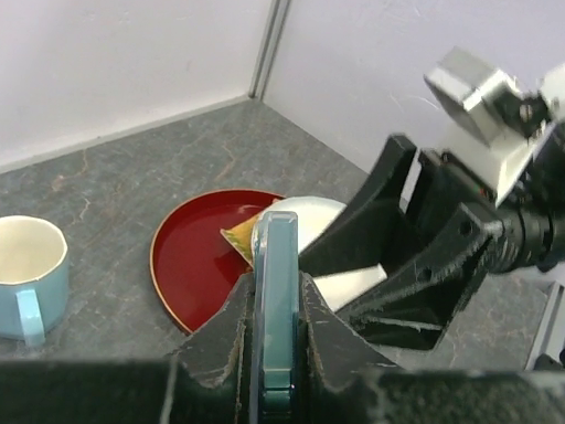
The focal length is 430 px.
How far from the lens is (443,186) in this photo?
248 mm

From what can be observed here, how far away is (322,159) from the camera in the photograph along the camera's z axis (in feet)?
2.832

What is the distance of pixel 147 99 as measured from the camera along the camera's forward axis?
77.6 cm

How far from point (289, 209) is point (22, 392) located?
1.903 ft

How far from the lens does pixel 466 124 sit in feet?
0.738

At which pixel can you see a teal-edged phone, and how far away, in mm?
[277, 274], 112 mm

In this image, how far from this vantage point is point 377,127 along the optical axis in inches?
34.25

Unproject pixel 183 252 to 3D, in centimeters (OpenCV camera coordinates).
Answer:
(-13.2, 5.4, 57.8)

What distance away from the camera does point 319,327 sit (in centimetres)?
9.4

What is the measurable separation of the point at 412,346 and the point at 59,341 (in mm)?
365

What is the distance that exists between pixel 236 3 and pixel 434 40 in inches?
14.31

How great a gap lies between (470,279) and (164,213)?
48.4 cm

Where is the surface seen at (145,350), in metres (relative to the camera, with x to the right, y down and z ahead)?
(-0.149, 0.150, 0.462)

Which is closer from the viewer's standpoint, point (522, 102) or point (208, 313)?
point (522, 102)

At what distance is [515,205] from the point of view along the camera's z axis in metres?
0.259

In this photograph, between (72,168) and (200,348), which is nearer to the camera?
(200,348)

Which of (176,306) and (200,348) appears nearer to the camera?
(200,348)

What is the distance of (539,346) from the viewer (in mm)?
642
